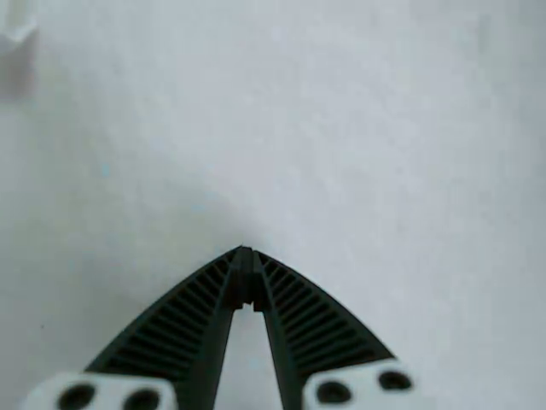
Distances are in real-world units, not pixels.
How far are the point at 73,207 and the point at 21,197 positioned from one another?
0.062 feet

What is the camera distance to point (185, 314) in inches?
3.77

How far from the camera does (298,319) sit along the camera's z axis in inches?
3.64

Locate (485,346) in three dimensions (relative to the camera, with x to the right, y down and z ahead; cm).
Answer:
(6.7, 4.5, 12.3)

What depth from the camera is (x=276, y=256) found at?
0.410 feet

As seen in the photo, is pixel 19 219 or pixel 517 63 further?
pixel 19 219

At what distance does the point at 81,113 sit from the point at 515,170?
0.436ft

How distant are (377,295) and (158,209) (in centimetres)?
7.6

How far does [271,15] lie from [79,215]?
8.9cm

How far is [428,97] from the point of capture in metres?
0.110

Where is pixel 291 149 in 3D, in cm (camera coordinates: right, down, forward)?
(0.6, -1.7, 11.8)

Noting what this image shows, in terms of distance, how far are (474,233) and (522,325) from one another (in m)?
0.034

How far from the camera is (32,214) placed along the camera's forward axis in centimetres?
13.2

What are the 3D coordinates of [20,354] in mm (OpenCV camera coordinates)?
(-95, 56, 145)

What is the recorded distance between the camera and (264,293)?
105 millimetres

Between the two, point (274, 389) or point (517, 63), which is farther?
point (274, 389)

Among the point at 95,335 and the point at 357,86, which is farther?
the point at 95,335

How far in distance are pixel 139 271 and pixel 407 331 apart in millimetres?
91

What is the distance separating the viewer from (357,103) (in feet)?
0.370

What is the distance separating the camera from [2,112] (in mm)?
126

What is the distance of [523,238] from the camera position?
0.378ft
